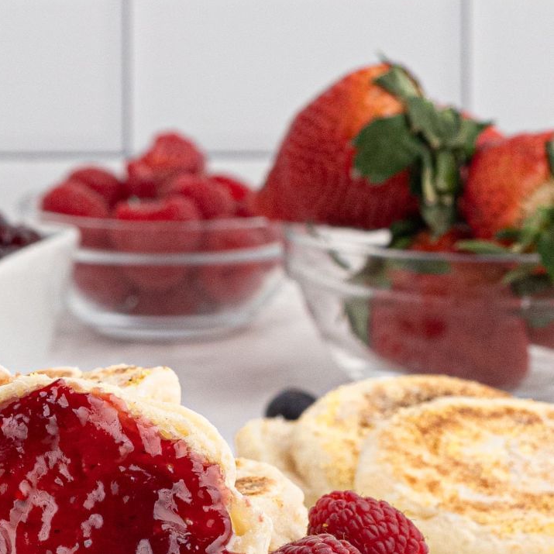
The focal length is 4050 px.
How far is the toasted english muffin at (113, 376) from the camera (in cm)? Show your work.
Endpoints: (39, 369), (181, 400)
Real span ~ 3.6 cm
Span in the image = sqrt((181 - 39)**2 + (400 - 369)**2) = 145 px
Depth = focal length * real span / span in the image = 4050 * 3.6 / 145 = 100.6 cm
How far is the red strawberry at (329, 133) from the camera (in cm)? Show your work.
Endpoints: (366, 66), (365, 229)
Real span ~ 4.8 cm
Span in the image = sqrt((366 - 365)**2 + (229 - 66)**2) = 163 px
Depth = focal length * real span / span in the image = 4050 * 4.8 / 163 = 119.3 cm
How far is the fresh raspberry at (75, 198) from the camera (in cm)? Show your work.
Endpoints: (41, 199), (109, 211)
Real span ~ 2.2 cm
Span in the image = sqrt((109 - 41)**2 + (211 - 199)**2) = 69 px
Depth = focal length * real span / span in the image = 4050 * 2.2 / 69 = 129.1 cm
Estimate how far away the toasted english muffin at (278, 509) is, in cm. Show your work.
Endpoints: (237, 458), (281, 546)
Real span ~ 2.4 cm
Span in the image = sqrt((281 - 237)**2 + (546 - 458)**2) = 98 px
Depth = focal length * real span / span in the image = 4050 * 2.4 / 98 = 99.2 cm
